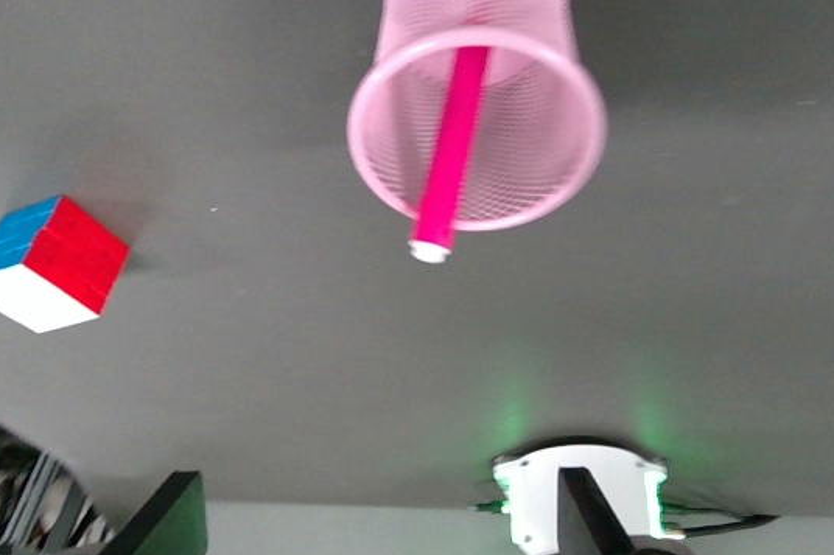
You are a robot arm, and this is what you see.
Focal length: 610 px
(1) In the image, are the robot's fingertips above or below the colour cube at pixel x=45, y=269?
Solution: below
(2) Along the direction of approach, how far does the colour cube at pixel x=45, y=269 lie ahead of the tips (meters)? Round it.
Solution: ~0.21 meters
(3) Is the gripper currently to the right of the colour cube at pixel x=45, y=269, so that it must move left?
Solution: yep
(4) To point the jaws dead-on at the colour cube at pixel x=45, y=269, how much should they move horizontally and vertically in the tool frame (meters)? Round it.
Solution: left 0.22 meters; up 0.05 meters
